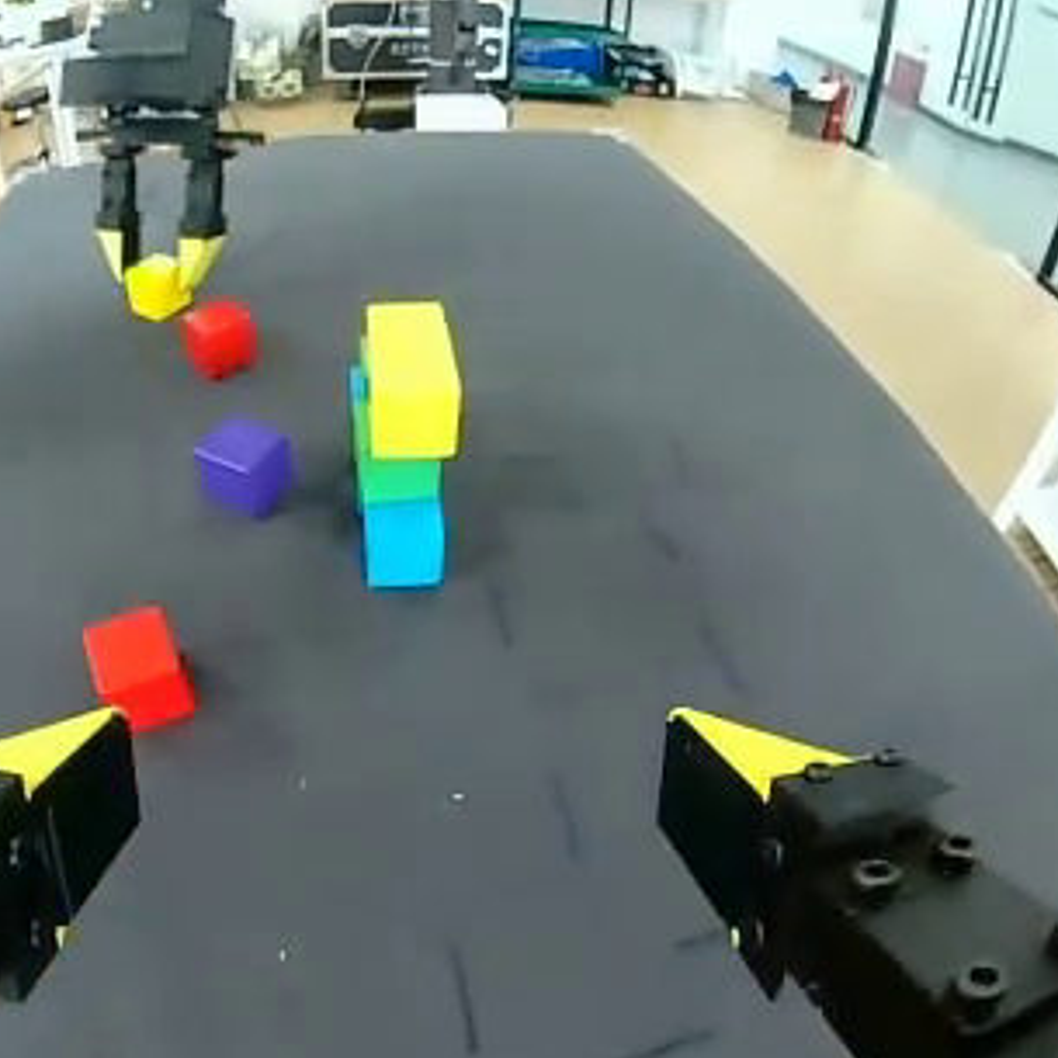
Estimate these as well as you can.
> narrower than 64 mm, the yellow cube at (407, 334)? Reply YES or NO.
YES
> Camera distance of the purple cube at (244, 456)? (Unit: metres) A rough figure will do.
0.31
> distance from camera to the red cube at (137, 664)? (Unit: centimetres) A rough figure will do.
23
